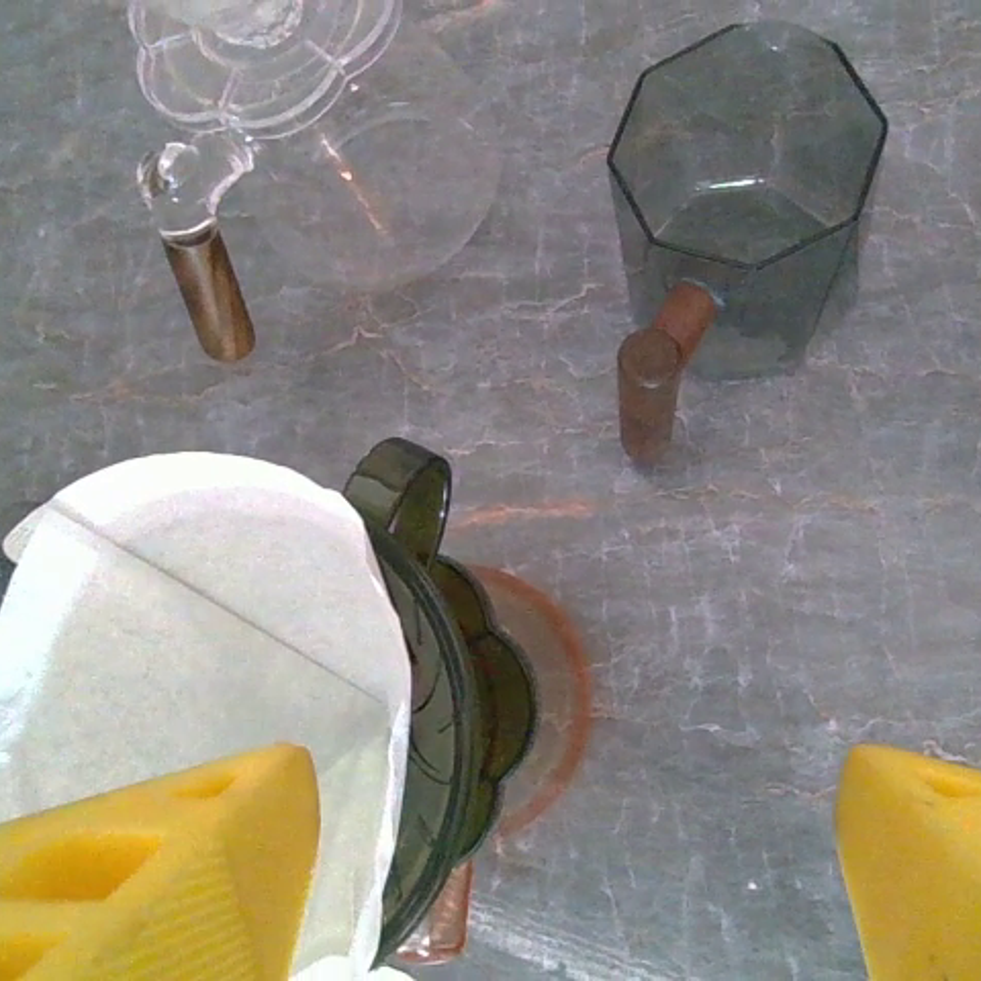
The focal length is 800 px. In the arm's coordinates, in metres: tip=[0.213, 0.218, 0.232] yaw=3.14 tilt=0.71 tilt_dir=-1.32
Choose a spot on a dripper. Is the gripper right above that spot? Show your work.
Dripper: at (448, 697)
Spot straight below the gripper: (700, 705)
Error right in the image ≈ -0.040 m
Error up in the image ≈ 0.008 m
Image right, in the arm's axes = (cos(yaw), sin(yaw)) = (cos(3.14), sin(3.14)) = (-1.000, 0.002)
Image up, in the arm's axes = (-sin(yaw), cos(yaw)) = (-0.002, -1.000)
Move = error right * image right + error up * image up = -0.040 * (-1.000, 0.002) + 0.008 * (-0.002, -1.000) = (0.040, -0.008) m
Target = tip + move = (0.213, 0.218) + (0.040, -0.008) = (0.253, 0.210) m
Length of the move = sqrt(0.040^2 + (-0.008)^2) = 0.041 m
Lined up (within 0.02 m)? 0.041 >= 0.02, so no
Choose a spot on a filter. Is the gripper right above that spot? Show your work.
Filter: at (160, 636)
Spot straight below the gripper: (700, 705)
Error right in the image ≈ -0.092 m
Error up in the image ≈ 0.020 m
Image right, in the arm's axes = (cos(yaw), sin(yaw)) = (cos(3.14), sin(3.14)) = (-1.000, 0.002)
Image up, in the arm's axes = (-sin(yaw), cos(yaw)) = (-0.002, -1.000)
Move = error right * image right + error up * image up = -0.092 * (-1.000, 0.002) + 0.020 * (-0.002, -1.000) = (0.092, -0.020) m
Target = tip + move = (0.213, 0.218) + (0.092, -0.020) = (0.305, 0.198) m
Length of the move = sqrt(0.092^2 + (-0.020)^2) = 0.094 m
Lined up (within 0.02 m)? 0.094 >= 0.02, so no
